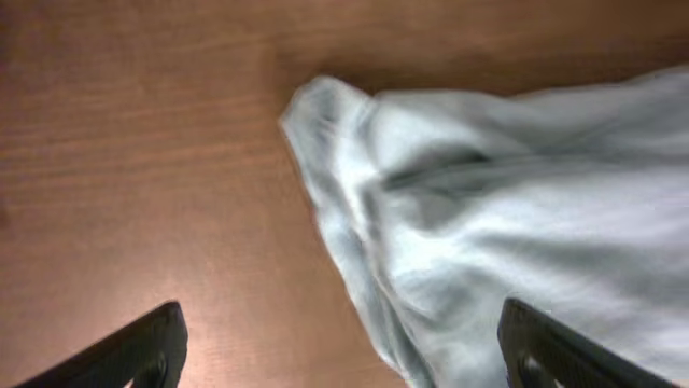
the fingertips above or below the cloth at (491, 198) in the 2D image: Below
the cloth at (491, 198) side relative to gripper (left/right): Right
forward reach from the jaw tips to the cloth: 90 mm
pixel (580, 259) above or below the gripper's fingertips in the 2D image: Above
